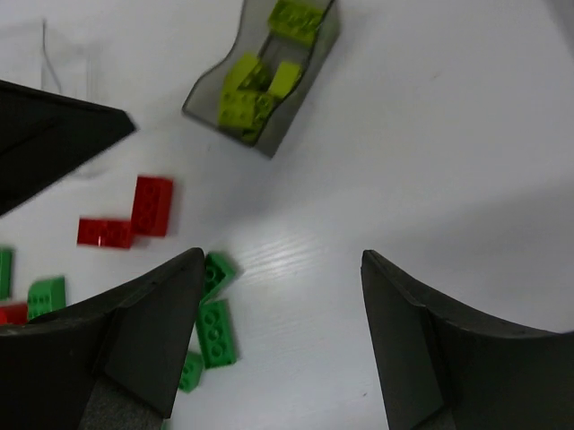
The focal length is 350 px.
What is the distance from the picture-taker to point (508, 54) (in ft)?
1.059

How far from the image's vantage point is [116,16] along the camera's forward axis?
1.369ft

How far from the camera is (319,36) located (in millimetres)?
318

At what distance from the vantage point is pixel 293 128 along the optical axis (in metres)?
0.359

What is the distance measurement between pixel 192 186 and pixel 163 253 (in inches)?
3.06

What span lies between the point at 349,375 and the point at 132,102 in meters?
0.375

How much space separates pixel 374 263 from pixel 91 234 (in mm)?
350

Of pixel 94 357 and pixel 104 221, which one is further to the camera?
pixel 104 221

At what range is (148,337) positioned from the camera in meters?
0.096

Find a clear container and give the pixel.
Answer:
(65, 65)

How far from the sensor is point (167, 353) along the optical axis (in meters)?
0.110

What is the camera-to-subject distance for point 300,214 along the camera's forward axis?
0.350m

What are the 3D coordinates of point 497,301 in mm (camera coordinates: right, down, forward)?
(178, 78, 307)

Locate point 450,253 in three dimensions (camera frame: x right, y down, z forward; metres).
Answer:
(0.141, 0.037, 0.318)

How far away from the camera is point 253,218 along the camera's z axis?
360 millimetres

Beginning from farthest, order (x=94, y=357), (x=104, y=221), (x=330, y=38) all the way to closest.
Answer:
(x=104, y=221) → (x=330, y=38) → (x=94, y=357)

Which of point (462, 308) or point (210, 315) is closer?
point (462, 308)

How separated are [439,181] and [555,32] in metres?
0.170
